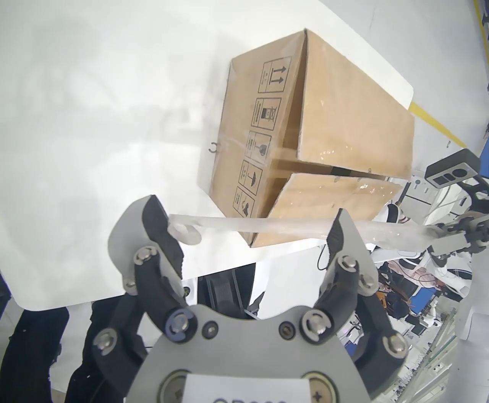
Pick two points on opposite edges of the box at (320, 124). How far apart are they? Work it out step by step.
True span ≈ 33.9 cm
Edge pixels: (220, 122), (414, 127)
Apparent span = √((414 - 220)² + (127 - 122)²) = 194 px
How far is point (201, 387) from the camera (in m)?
0.045
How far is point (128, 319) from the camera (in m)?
0.073
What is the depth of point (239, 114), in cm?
25.3
